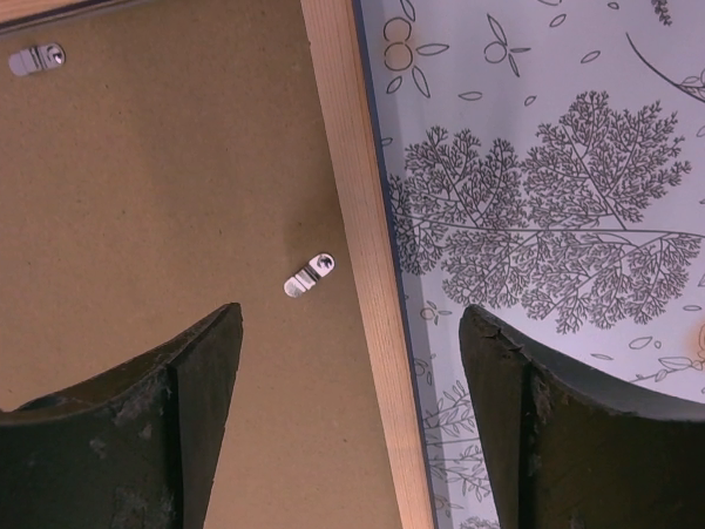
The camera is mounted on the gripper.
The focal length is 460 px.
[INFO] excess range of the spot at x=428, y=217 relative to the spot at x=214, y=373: 5 centimeters.
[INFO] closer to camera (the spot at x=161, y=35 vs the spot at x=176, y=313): The spot at x=161, y=35.
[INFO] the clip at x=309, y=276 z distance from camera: 18 centimeters.
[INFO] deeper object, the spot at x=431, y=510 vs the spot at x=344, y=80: The spot at x=431, y=510.
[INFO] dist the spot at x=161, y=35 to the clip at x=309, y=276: 10 centimeters.
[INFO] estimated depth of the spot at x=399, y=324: 17 centimeters.
